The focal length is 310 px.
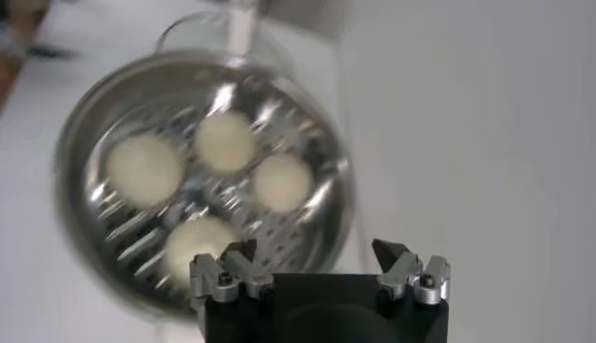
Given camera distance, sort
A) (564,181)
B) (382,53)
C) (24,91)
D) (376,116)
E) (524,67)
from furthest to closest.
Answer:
(382,53) → (376,116) → (24,91) → (524,67) → (564,181)

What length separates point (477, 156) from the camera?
439 millimetres

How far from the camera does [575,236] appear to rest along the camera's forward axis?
1.016ft

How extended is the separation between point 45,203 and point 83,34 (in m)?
0.287

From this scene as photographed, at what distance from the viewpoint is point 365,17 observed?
75.3 centimetres

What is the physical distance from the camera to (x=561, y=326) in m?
0.306

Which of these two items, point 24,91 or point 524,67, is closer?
point 524,67

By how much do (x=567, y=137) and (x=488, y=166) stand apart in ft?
0.319

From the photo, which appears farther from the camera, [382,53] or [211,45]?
[382,53]

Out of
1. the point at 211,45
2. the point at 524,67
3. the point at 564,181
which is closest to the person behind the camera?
the point at 564,181

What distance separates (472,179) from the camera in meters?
0.437

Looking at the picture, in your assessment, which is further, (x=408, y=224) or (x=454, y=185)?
(x=408, y=224)

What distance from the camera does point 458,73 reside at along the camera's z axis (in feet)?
1.669

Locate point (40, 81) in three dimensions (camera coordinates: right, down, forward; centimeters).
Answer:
(-39.1, -14.0, 45.9)

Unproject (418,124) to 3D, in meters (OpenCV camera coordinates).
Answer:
(0.220, -0.095, 0.580)

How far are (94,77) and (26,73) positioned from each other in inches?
3.40

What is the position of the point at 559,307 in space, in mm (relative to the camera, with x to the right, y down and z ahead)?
(261, 133, 310)

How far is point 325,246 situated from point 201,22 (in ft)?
1.593

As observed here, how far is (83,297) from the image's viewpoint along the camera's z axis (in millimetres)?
391

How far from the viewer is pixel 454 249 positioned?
0.443m

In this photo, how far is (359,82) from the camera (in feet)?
2.226

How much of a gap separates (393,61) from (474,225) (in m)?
0.435

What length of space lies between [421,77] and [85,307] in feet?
2.156
